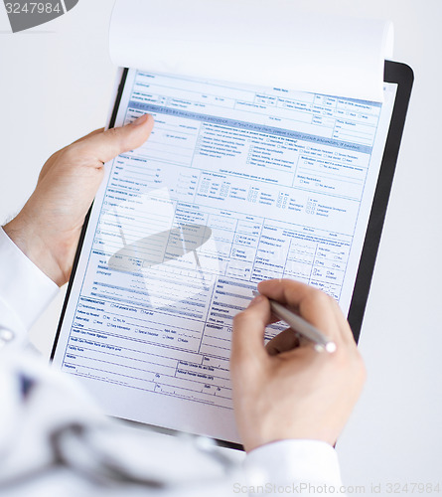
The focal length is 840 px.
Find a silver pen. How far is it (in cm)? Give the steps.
Location: (301, 326)
Endpoints: (253, 290), (334, 351)
Size in pixels = √((334 − 253)² + (351 − 290)²) = 101 px
Real size ≈ 6.1 cm
Distance = focal length × real size ÷ size in pixels = 840 × 6.1 ÷ 101 = 50.7 cm
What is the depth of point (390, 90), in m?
0.588
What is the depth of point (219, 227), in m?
0.597
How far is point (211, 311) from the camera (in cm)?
59.2
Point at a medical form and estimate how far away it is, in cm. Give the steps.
Location: (212, 237)
Endpoints: (95, 398), (316, 93)
Size in pixels = √((316 − 95)² + (398 − 93)²) = 377 px
Real size ≈ 26.5 cm
Distance = focal length × real size ÷ size in pixels = 840 × 26.5 ÷ 377 = 59.0 cm
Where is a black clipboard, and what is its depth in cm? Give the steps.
Location: (375, 213)
Endpoints: (57, 332), (393, 168)
Size in pixels = √((393 − 57)² + (332 − 168)²) = 374 px
Real size ≈ 26.0 cm
Distance = focal length × real size ÷ size in pixels = 840 × 26.0 ÷ 374 = 58.4 cm
